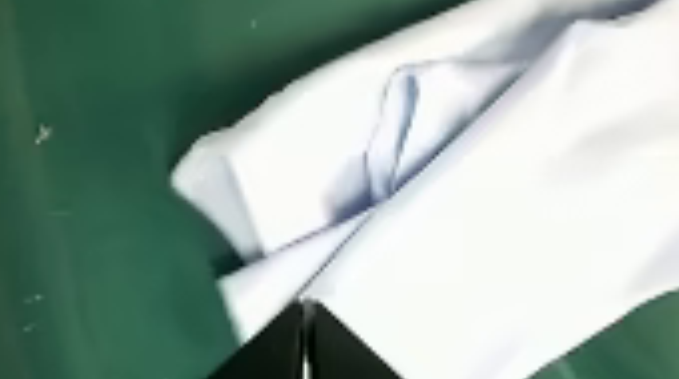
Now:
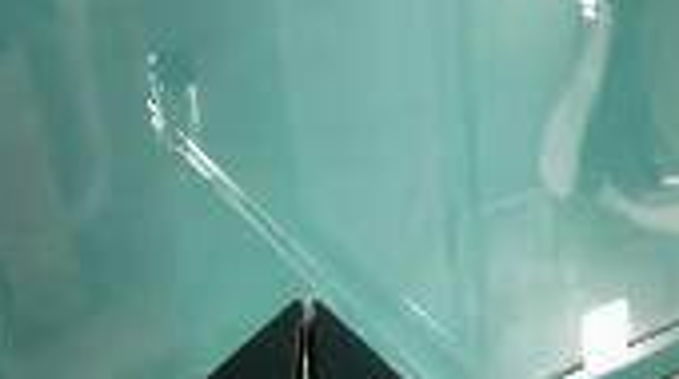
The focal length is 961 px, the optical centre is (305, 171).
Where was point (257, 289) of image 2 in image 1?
out of view
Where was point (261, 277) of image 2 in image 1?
out of view
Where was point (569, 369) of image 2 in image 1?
out of view
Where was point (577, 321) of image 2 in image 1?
out of view
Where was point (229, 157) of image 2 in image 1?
out of view
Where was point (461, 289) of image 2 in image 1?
out of view
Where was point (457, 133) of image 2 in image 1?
out of view
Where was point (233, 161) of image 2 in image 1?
out of view
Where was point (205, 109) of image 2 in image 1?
out of view
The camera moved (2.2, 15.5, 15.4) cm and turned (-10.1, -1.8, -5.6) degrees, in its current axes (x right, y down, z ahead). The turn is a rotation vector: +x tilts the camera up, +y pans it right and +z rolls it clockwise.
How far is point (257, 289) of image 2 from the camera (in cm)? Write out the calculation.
In image 1: out of view, so can't triangulate
Depth by eye ≈ 34.6 cm
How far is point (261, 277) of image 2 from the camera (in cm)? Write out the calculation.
In image 1: out of view, so can't triangulate
Depth by eye ≈ 34.5 cm
